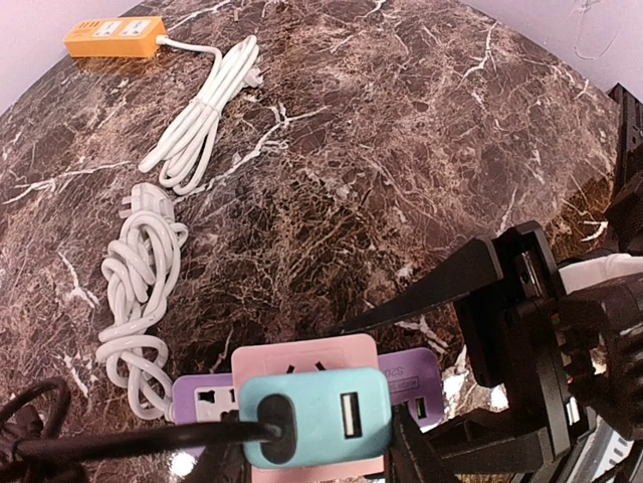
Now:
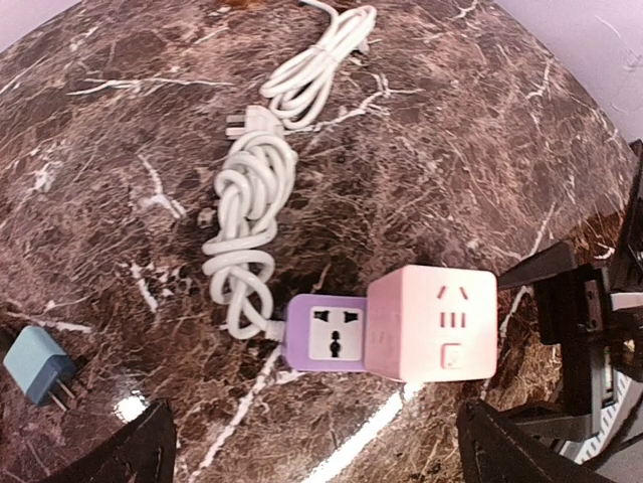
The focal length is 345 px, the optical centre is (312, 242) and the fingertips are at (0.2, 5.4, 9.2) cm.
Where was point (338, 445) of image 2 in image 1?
out of view
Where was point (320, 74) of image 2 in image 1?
[200, 129]
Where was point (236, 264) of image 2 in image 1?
[123, 349]
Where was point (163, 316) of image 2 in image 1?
[93, 400]
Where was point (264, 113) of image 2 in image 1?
[148, 189]
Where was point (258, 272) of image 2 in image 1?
[154, 352]
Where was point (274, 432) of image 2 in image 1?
out of view
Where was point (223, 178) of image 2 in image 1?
[106, 268]
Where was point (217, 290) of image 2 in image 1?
[113, 375]
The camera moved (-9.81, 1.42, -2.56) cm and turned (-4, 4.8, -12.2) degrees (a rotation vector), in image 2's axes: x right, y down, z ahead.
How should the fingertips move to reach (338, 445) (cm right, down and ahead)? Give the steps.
In image 1: out of view, so can't triangulate
Depth by eye: about 21.7 cm
Right of the camera: about 1.8 cm
Down from the camera: about 14.4 cm
Offset = (right, down, depth) - fingertips = (1.8, 14.4, 21.7) - (0.2, 5.4, 9.2) = (1.6, 9.0, 12.5) cm
Between the fingers? no
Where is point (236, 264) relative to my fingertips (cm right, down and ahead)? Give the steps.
In image 1: (123, 349)
Lens distortion: too large to triangulate
Depth by eye: about 20.6 cm
Right of the camera = (x - centre x) * depth / focal length = (236 - 312) * 20.6 / 345 = -4.5 cm
Down from the camera = (y - centre y) * depth / focal length = (264 - 242) * 20.6 / 345 = 1.3 cm
Offset = (right, down, depth) - fingertips = (-4.5, 1.3, 20.6) - (0.2, 5.4, 9.2) = (-4.7, -4.1, 11.4) cm
Between the fingers? no
